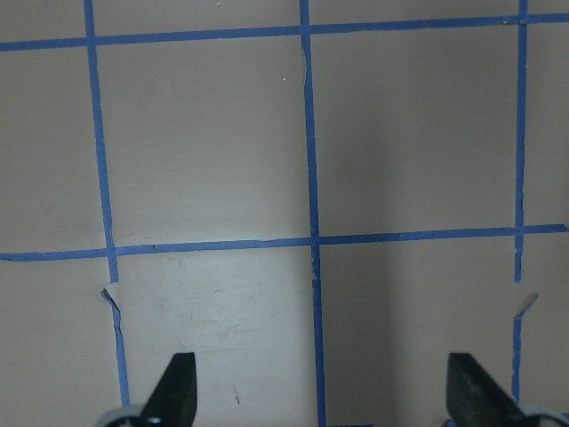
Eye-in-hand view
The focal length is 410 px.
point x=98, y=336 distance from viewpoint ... 50 cm.
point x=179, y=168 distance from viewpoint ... 48 cm.
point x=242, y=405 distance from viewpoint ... 51 cm.
